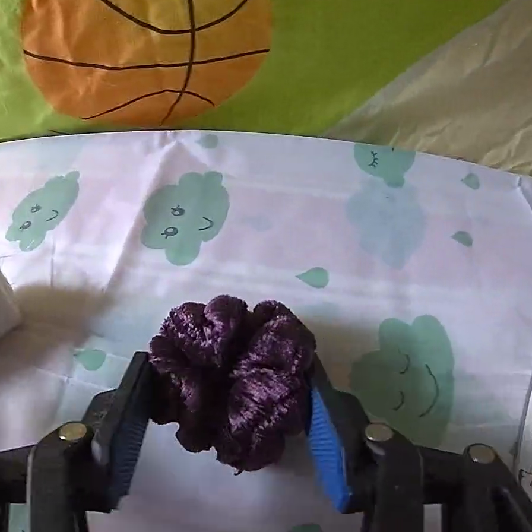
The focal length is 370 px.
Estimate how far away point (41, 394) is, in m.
0.126
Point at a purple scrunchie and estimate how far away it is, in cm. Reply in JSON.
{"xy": [233, 369], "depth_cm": 10.2}
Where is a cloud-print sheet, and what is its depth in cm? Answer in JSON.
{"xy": [431, 275], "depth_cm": 15.2}
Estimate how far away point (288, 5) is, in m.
0.144
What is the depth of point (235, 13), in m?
0.151
